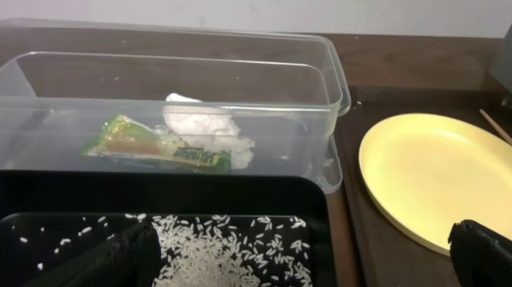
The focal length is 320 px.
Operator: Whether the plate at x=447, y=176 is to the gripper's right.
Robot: Yes
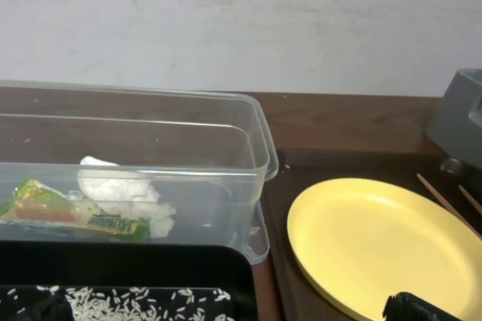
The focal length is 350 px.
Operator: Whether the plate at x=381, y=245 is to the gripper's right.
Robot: Yes
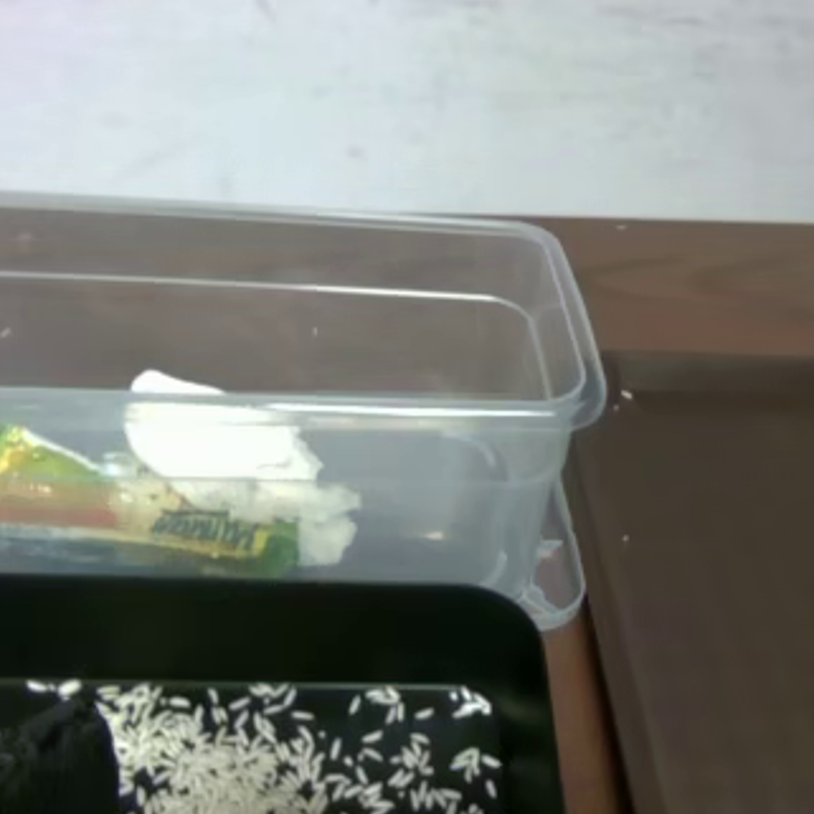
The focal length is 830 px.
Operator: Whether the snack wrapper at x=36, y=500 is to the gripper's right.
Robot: No
